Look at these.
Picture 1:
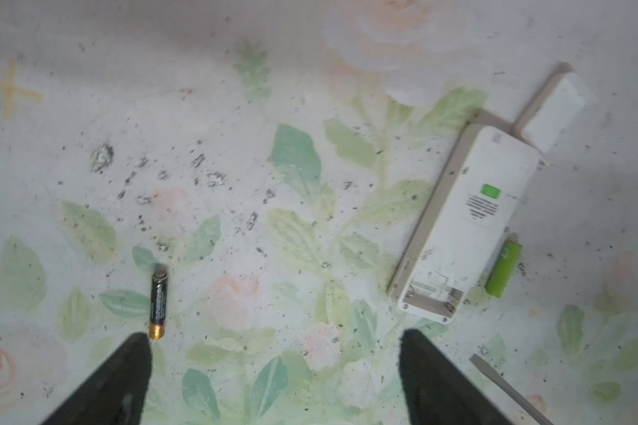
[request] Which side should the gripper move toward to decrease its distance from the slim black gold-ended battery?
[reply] Left.
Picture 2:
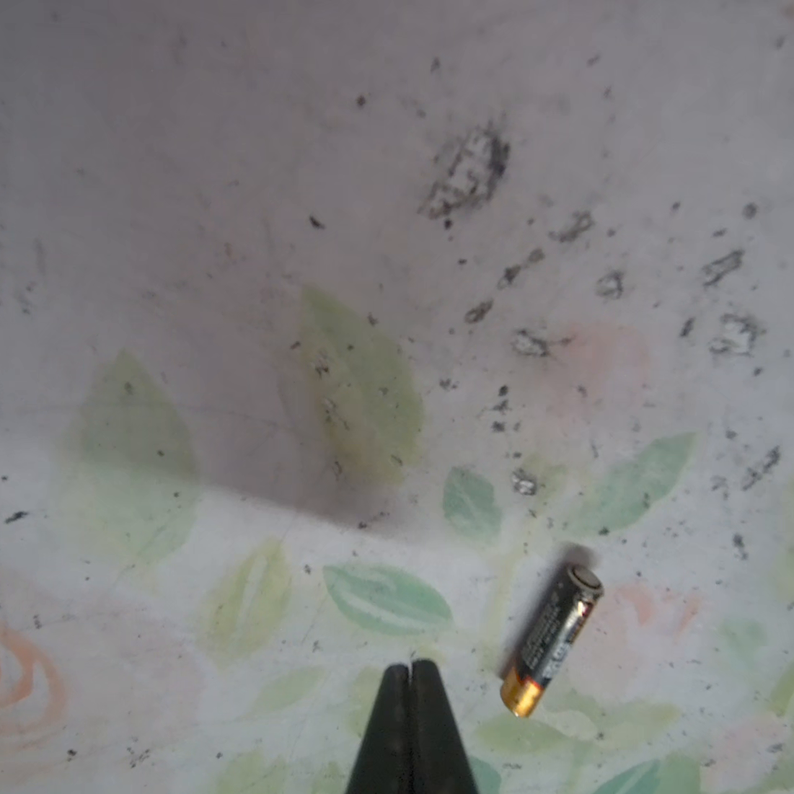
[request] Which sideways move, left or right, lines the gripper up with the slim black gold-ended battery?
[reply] Right.
